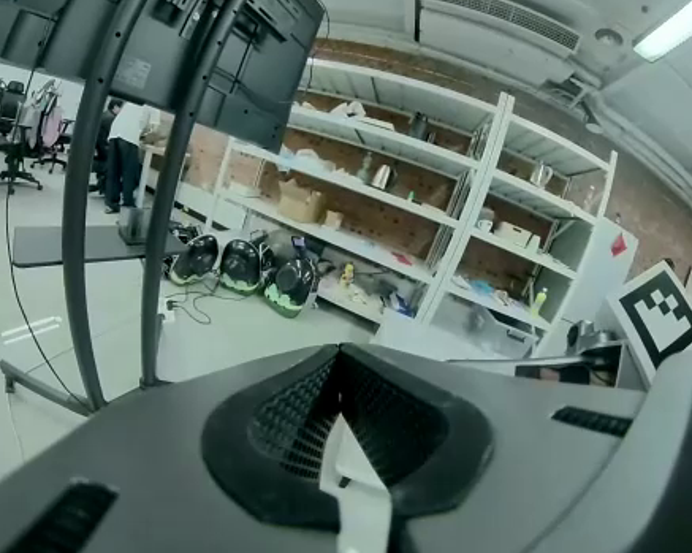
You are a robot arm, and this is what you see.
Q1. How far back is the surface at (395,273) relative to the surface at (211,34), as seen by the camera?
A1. Approx. 2.03 meters

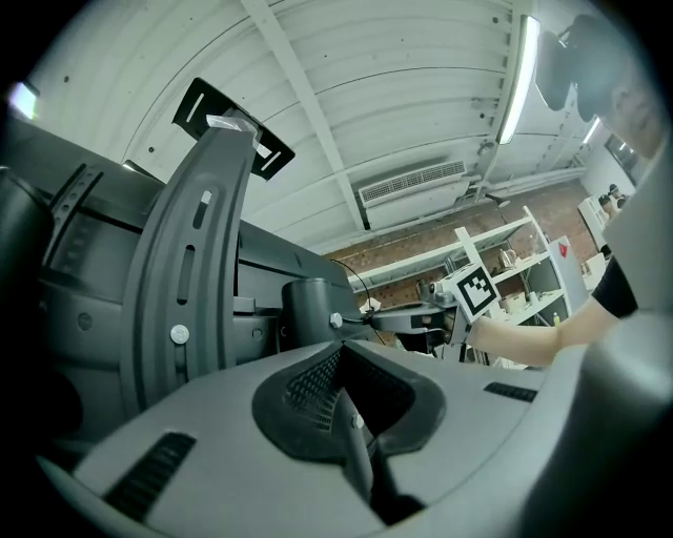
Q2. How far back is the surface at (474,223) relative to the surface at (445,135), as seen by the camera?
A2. Approx. 0.63 meters

